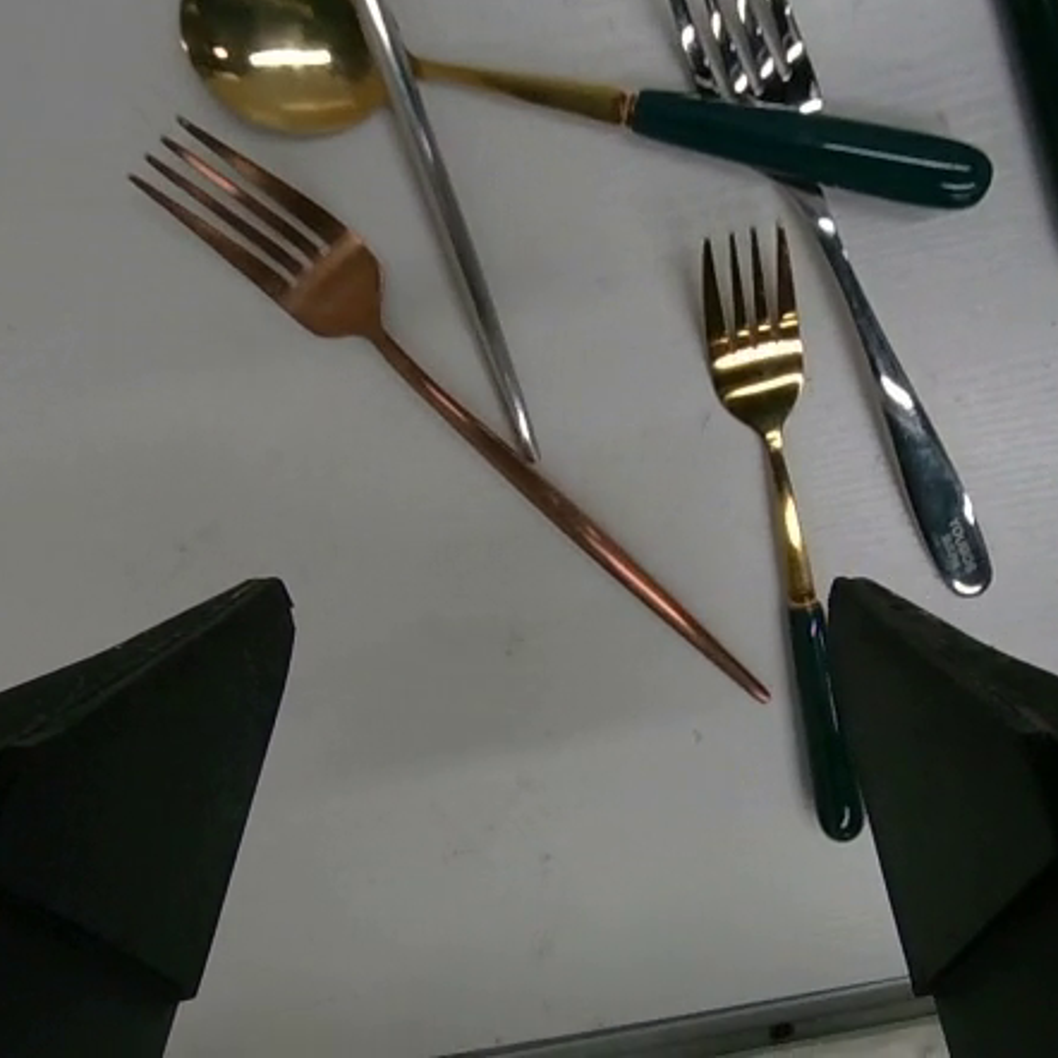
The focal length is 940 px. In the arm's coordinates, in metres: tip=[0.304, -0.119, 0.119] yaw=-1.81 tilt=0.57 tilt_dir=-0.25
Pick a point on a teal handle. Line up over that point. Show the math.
Teal handle: pixel (865, 159)
Going straight down, the gripper lands at: (563, 434)
Error right in the picture ≈ 0.070 m
Error up in the picture ≈ 0.068 m
Picture right, in the arm's axes = (cos(yaw), sin(yaw)) = (cos(-1.81), sin(-1.81)) = (-0.237, -0.972)
Picture up, in the arm's axes = (-sin(yaw), cos(yaw)) = (0.972, -0.237)
Move = error right × picture right + error up × picture up = 0.070 × (-0.237, -0.972) + 0.068 × (0.972, -0.237) = (0.050, -0.084) m
Goal = tip + move = (0.304, -0.119) + (0.050, -0.084) = (0.354, -0.203) m
Distance to move = √(0.050² + (-0.084)²) = 0.098 m
Already lined up (within 0.02 m)? 0.098 ≥ 0.02, so no
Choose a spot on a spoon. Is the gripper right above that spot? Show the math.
Spoon: pixel (276, 46)
Going straight down, the gripper lands at: (563, 434)
Error right in the picture ≈ -0.062 m
Error up in the picture ≈ 0.092 m
Picture right, in the arm's axes = (cos(yaw), sin(yaw)) = (cos(-1.81), sin(-1.81)) = (-0.237, -0.972)
Picture up, in the arm's axes = (-sin(yaw), cos(yaw)) = (0.972, -0.237)
Move = error right × picture right + error up × picture up = -0.062 × (-0.237, -0.972) + 0.092 × (0.972, -0.237) = (0.104, 0.038) m
Goal = tip + move = (0.304, -0.119) + (0.104, 0.038) = (0.408, -0.081) m
Distance to move = √(0.104² + 0.038²) = 0.111 m
Lined up (within 0.02 m)? 0.111 ≥ 0.02, so no
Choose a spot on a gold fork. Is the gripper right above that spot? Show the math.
Gold fork: pixel (755, 353)
Going straight down, the gripper lands at: (563, 434)
Error right in the picture ≈ 0.049 m
Error up in the picture ≈ 0.021 m
Picture right, in the arm's axes = (cos(yaw), sin(yaw)) = (cos(-1.81), sin(-1.81)) = (-0.237, -0.972)
Picture up, in the arm's axes = (-sin(yaw), cos(yaw)) = (0.972, -0.237)
Move = error right × picture right + error up × picture up = 0.049 × (-0.237, -0.972) + 0.021 × (0.972, -0.237) = (0.009, -0.053) m
Goal = tip + move = (0.304, -0.119) + (0.009, -0.053) = (0.313, -0.172) m
Distance to move = √(0.009² + (-0.053)²) = 0.054 m
Lined up (within 0.02 m)? 0.054 ≥ 0.02, so no
